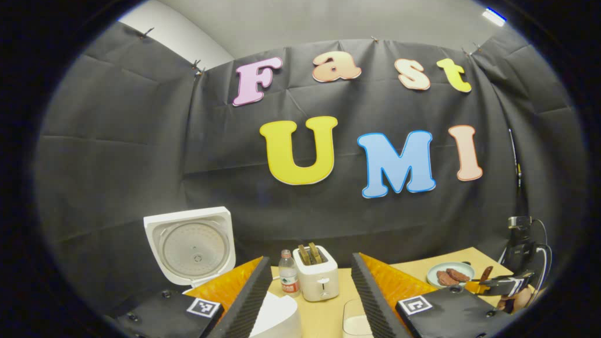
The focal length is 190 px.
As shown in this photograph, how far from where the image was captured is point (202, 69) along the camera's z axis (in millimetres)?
1059

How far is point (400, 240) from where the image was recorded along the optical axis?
0.72 meters

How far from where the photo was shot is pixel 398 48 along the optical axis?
747 mm

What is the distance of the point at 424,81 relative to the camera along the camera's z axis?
71.2cm

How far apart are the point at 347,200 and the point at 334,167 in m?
0.18

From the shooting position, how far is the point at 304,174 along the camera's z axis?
2.683ft

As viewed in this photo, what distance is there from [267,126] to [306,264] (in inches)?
27.09

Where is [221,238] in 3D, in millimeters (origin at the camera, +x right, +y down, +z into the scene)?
(-243, 234, 488)

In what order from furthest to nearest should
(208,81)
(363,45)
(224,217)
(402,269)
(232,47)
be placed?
(232,47), (208,81), (363,45), (402,269), (224,217)

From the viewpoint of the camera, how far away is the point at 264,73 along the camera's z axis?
2.941 ft

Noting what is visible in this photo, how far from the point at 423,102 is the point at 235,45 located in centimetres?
237.5

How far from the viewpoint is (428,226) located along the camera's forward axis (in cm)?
68.4

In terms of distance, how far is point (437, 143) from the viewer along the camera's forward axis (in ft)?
2.25

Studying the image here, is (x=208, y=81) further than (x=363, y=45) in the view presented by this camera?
Yes

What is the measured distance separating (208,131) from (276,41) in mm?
1818

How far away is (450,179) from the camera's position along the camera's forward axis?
2.152 ft

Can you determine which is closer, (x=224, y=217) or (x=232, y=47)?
(x=224, y=217)

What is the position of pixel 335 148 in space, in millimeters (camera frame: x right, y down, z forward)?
(154, -101, 800)

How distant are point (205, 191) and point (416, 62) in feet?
4.63

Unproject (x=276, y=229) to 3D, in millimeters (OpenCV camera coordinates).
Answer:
(-117, 325, 831)

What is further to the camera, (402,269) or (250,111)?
(250,111)

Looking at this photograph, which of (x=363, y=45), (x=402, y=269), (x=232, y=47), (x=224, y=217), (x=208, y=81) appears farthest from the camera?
(x=232, y=47)

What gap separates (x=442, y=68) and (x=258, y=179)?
124.9 centimetres
